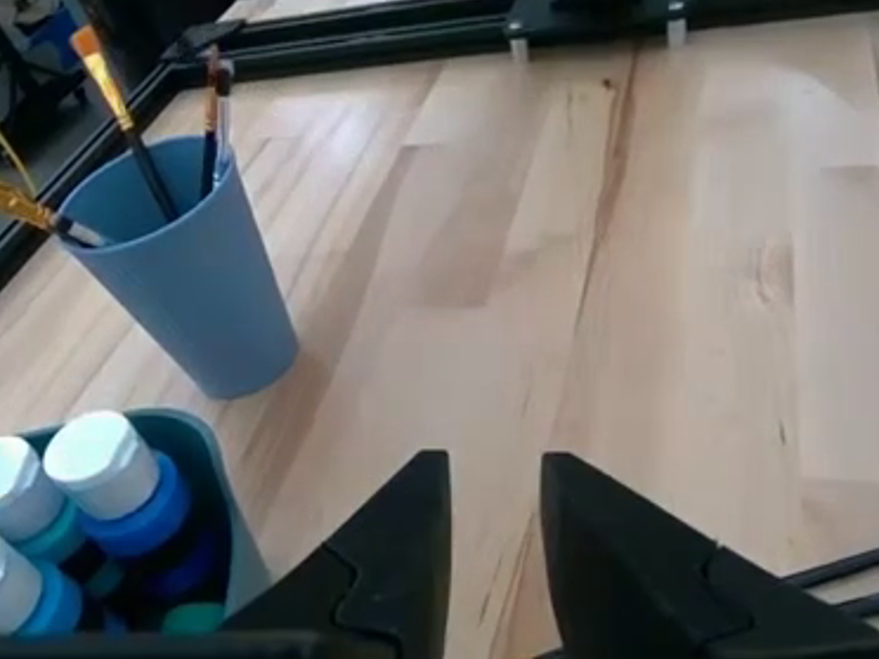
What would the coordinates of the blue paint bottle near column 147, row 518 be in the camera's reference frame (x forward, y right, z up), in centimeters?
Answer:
(23.2, -8.6, -4.9)
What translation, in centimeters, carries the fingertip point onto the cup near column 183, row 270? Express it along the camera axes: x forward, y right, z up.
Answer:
(20.3, -11.1, 5.5)
